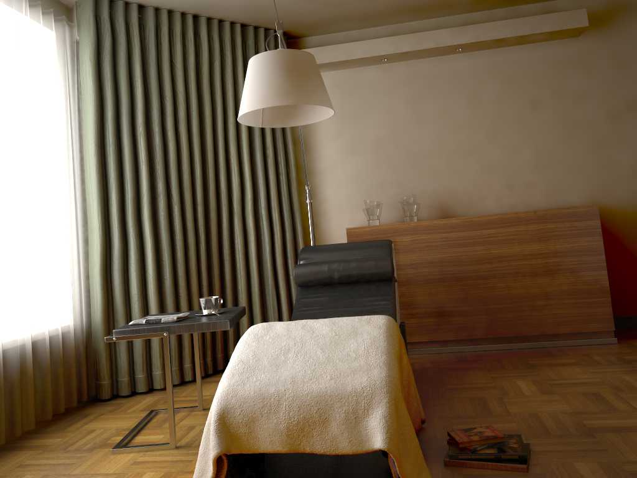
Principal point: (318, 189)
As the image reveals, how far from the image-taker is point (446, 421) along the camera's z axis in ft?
7.86

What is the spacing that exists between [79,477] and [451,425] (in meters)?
1.51

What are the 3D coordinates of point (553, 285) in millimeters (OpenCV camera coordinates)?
(1548, 630, 3611)

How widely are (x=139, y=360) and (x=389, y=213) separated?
6.78 ft

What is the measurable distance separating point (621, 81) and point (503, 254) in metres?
1.63

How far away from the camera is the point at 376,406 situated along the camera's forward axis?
66.9 inches

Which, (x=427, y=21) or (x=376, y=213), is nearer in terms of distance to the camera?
(x=376, y=213)

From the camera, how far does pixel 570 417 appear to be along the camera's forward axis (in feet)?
7.58

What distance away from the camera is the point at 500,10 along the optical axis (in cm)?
424

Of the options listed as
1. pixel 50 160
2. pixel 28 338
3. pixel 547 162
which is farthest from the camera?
pixel 547 162

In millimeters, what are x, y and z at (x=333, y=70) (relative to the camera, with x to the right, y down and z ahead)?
(117, -954, 4388)

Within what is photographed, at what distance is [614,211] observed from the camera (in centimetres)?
399

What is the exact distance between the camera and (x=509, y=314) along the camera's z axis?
3.64 m

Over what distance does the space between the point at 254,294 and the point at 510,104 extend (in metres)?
2.38

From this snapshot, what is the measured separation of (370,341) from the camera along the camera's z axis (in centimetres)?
196

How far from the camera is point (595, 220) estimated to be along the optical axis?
3.60 meters

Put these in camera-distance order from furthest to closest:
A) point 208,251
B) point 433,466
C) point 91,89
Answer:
point 208,251, point 91,89, point 433,466

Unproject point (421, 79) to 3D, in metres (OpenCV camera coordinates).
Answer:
(0.80, -0.86, 4.30)

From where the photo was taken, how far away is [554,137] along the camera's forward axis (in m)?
4.10

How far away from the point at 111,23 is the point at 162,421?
2.43 metres

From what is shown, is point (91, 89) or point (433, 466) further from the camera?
point (91, 89)

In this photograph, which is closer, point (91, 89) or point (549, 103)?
point (91, 89)

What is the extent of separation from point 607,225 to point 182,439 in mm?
3227
